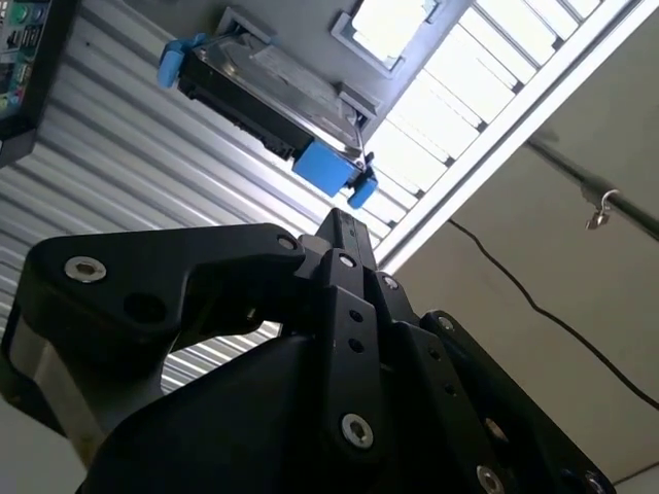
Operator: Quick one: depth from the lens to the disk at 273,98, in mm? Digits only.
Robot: 196
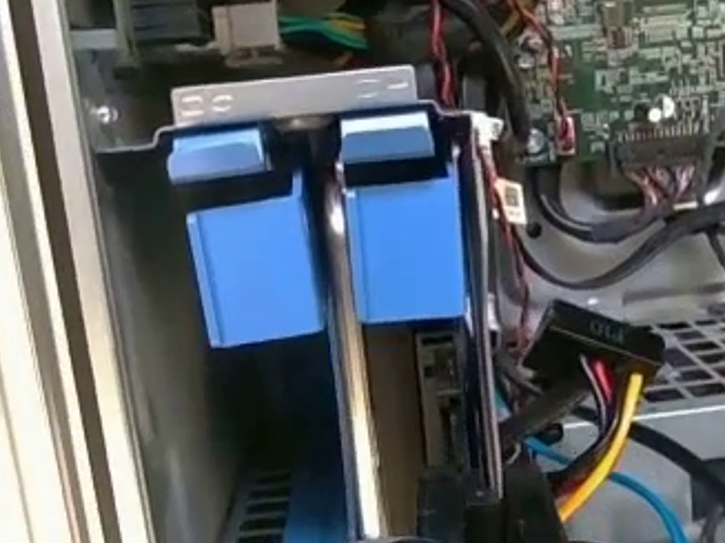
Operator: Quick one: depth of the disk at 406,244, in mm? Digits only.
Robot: 164
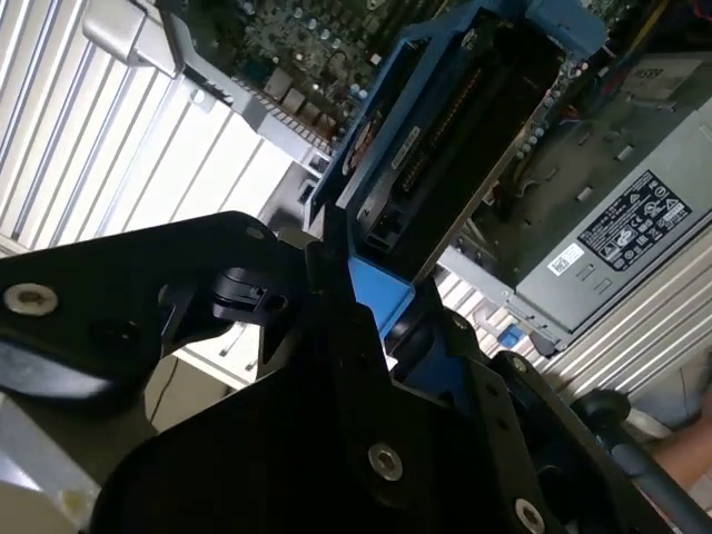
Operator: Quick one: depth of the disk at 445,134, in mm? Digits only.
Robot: 124
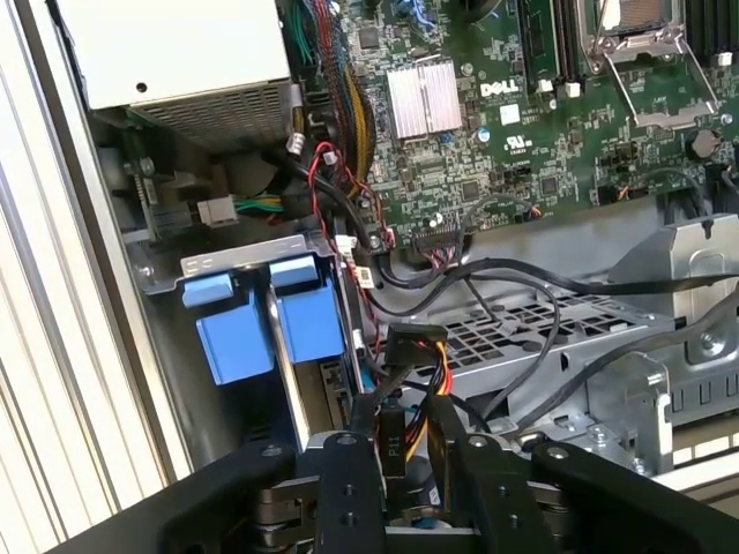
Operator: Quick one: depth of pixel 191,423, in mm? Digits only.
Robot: 184
